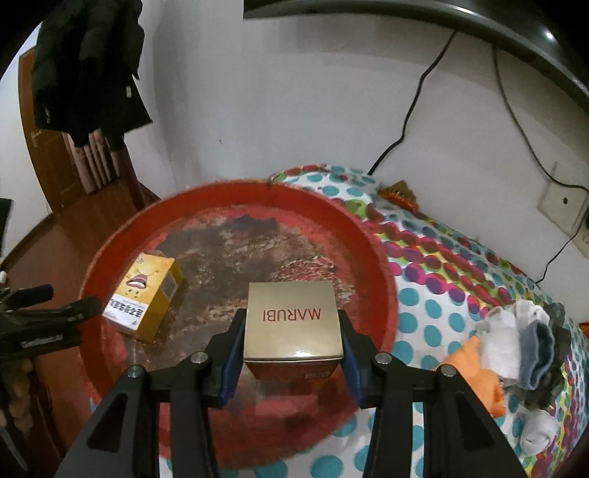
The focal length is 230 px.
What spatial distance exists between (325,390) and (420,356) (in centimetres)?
9.7

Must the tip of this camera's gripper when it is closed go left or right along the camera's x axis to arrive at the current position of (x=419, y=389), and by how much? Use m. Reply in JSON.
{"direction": "right", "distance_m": 0.045}

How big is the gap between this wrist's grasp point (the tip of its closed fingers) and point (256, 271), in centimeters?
12.0

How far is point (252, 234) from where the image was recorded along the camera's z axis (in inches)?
11.17

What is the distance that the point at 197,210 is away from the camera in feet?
1.025

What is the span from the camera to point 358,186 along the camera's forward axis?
1.087ft

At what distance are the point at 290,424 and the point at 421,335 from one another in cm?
14.7

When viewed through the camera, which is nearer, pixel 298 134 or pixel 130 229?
pixel 130 229

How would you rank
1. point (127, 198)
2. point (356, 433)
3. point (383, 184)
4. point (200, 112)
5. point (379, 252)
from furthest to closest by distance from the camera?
point (127, 198), point (200, 112), point (383, 184), point (379, 252), point (356, 433)

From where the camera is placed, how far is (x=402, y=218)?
1.037 ft

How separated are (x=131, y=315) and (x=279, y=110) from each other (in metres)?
0.451

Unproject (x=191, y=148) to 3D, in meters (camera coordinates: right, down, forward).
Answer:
(-0.364, -0.390, 0.713)

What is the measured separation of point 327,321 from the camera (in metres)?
0.100

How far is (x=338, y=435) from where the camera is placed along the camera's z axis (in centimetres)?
12.8

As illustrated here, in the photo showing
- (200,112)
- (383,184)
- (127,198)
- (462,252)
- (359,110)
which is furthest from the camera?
(127,198)

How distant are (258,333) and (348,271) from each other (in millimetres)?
166

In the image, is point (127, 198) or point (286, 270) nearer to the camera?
point (286, 270)

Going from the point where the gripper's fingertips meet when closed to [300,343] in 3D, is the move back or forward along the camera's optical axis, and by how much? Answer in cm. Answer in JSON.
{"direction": "back", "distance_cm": 3.6}

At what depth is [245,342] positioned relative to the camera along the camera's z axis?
0.093 metres

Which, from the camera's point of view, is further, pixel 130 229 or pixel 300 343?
pixel 130 229

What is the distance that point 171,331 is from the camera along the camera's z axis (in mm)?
185

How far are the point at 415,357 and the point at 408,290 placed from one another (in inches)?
3.12

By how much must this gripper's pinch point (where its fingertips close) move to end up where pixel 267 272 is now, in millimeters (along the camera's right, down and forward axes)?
(-26, -17, 112)

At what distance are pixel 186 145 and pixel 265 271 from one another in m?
0.739

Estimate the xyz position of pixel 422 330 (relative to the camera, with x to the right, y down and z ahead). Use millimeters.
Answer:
(132, 76, 190)

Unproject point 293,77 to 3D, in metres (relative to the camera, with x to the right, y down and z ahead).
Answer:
(0.006, -0.342, 0.340)

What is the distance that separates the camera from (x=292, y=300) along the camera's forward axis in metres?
0.108
